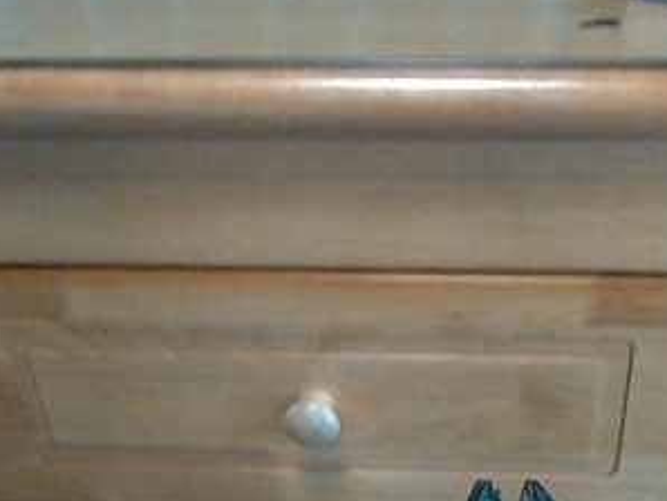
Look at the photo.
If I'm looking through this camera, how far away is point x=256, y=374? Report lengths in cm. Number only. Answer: 41.7
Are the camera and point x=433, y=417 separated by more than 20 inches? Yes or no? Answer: no
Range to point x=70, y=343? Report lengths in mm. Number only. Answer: 423
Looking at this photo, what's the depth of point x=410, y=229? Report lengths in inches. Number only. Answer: 14.5
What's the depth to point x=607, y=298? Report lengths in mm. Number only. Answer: 371
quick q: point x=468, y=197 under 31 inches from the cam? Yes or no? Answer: yes
